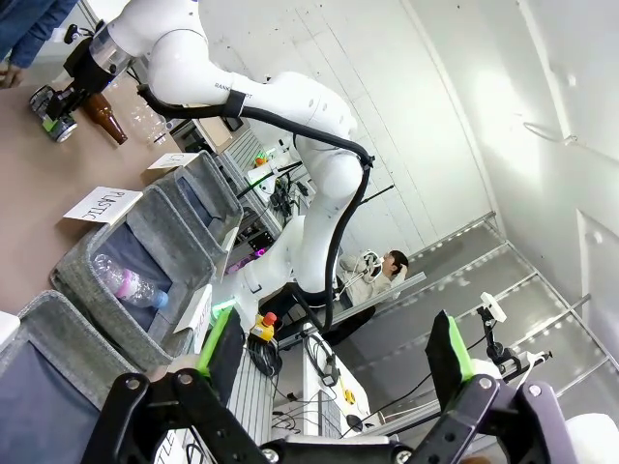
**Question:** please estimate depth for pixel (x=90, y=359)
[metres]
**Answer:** 0.341 metres

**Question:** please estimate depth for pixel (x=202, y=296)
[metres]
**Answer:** 0.593 metres

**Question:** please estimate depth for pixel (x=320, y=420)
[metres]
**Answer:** 0.943 metres

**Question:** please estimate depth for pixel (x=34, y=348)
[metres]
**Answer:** 0.312 metres

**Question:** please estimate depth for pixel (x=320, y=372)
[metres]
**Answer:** 1.119 metres

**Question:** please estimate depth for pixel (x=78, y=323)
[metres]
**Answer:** 0.317 metres

